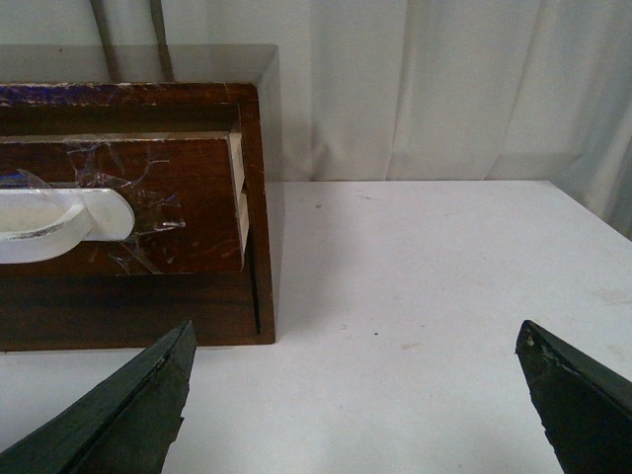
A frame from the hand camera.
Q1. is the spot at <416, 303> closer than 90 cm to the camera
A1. yep

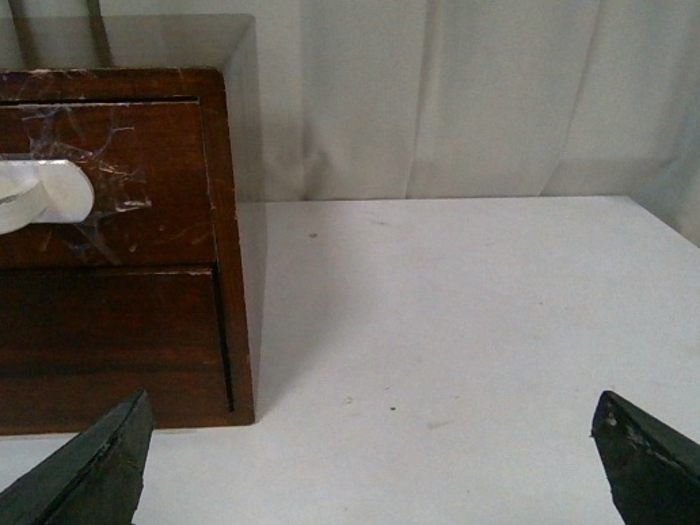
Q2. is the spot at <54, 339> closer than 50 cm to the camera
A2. yep

